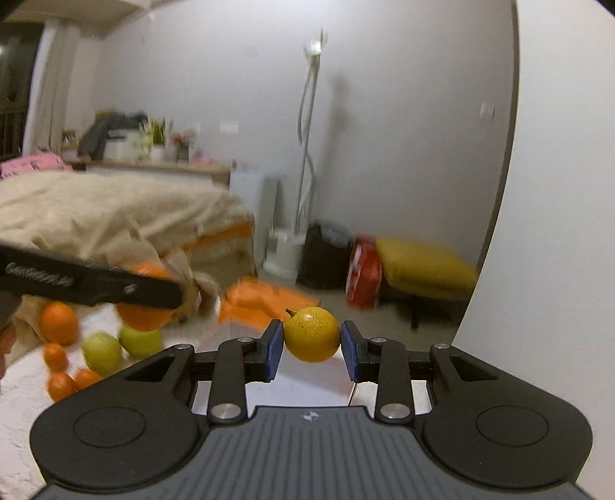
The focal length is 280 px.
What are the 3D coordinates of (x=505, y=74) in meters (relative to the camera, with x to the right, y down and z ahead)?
(1.284, -1.218, 1.273)

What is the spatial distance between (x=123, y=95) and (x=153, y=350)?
2.988 metres

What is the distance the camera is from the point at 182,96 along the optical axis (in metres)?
1.950

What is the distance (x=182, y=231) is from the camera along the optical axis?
2.292ft

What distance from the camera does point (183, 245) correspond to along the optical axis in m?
0.701

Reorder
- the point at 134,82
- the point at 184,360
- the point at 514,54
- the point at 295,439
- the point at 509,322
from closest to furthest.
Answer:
the point at 295,439 < the point at 184,360 < the point at 509,322 < the point at 514,54 < the point at 134,82

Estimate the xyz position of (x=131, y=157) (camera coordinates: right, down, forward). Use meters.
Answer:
(-1.589, -0.885, 2.055)

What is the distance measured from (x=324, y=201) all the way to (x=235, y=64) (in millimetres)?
1288

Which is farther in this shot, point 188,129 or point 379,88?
point 188,129

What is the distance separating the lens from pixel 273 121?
1836mm

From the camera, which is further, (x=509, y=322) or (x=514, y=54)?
(x=514, y=54)

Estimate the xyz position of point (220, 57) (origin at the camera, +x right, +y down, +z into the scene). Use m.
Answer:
(-0.718, -1.570, 1.767)

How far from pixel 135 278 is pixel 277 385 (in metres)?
0.251

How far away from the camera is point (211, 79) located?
6.050ft

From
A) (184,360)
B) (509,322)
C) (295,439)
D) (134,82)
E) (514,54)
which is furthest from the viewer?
(134,82)

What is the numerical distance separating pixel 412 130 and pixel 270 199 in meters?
1.034

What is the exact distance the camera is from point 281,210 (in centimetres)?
201.1

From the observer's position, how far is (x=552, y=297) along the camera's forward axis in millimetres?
385

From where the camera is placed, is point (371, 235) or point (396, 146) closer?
point (396, 146)

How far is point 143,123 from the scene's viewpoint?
206.8 cm

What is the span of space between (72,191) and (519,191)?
1406mm

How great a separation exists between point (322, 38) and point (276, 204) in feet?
3.879

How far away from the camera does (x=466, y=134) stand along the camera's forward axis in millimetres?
1513
